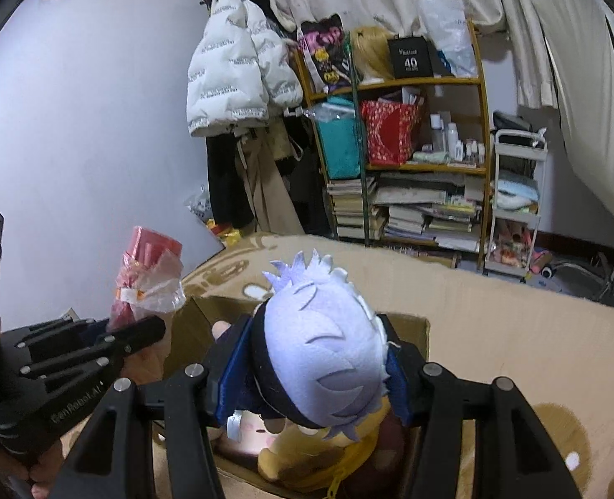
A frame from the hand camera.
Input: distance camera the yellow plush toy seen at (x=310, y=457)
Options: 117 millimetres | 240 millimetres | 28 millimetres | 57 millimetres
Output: 117 millimetres
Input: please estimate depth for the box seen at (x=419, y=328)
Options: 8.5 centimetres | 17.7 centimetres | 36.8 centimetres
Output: 17.7 centimetres
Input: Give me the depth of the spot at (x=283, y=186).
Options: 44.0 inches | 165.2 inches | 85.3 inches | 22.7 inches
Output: 44.0 inches
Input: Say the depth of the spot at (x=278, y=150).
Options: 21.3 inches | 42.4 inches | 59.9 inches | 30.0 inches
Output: 42.4 inches
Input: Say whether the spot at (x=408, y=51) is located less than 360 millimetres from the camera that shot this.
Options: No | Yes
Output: No
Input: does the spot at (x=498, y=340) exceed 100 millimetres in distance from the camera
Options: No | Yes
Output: Yes
